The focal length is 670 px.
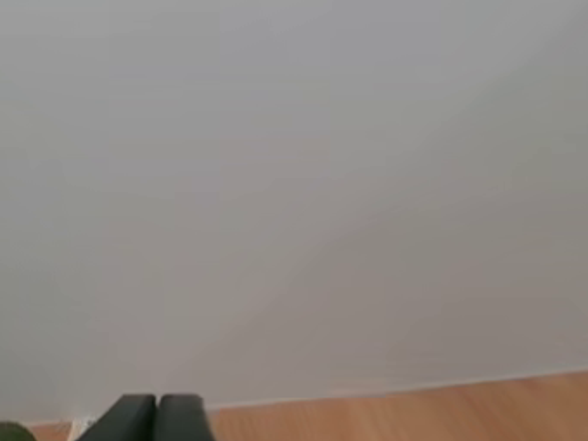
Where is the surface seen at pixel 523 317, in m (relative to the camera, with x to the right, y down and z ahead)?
(0.164, 0.071, 0.498)

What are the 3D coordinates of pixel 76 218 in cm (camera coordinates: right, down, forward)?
(-15.1, -0.1, 45.6)

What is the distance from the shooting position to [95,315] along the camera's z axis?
1.561 ft

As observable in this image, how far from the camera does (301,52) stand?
17.21 inches

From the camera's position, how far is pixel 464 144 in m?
0.461

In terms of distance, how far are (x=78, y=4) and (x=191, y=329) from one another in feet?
0.767

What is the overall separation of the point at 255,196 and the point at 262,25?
11.1cm

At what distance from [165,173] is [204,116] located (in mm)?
47

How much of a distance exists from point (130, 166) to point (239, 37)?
0.111 m

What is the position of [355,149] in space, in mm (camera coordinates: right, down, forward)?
(40, -47, 456)

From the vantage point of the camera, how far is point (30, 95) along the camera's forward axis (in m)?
0.431

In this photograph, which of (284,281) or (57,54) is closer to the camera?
(57,54)

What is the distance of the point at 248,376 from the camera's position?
497 millimetres

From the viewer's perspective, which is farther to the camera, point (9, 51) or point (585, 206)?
point (585, 206)

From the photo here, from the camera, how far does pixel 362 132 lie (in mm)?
454

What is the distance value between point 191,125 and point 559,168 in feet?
0.816

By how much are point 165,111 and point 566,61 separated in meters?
0.260

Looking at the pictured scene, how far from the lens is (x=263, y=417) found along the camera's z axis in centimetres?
48.2

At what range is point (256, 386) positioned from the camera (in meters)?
0.499

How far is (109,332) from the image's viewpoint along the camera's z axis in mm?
480
